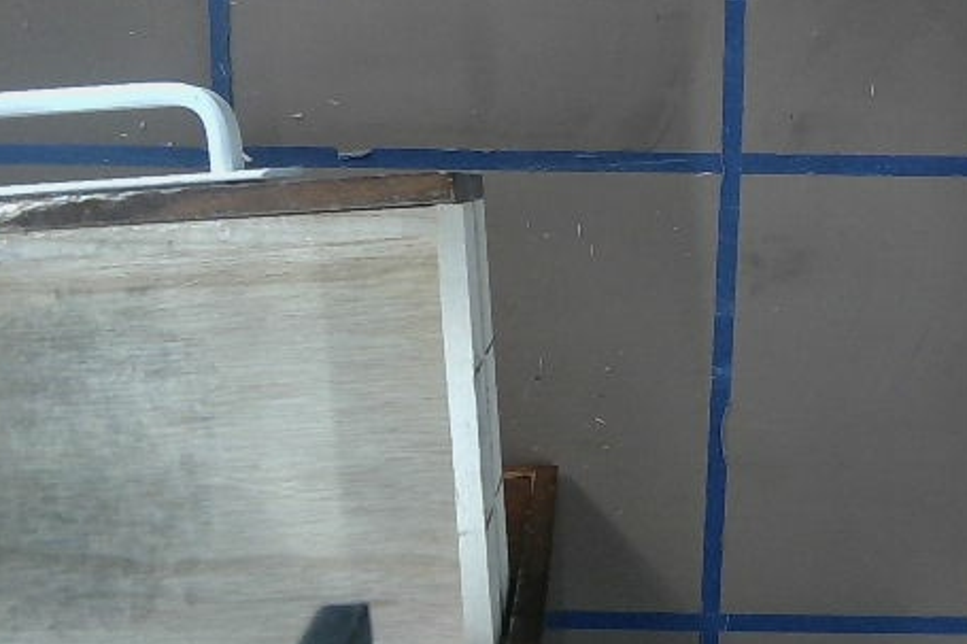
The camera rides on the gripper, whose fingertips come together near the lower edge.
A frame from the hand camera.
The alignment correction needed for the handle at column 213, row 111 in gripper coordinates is 0.137 m to the left and 0.091 m up.
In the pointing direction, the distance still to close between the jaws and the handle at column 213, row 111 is 0.170 m.
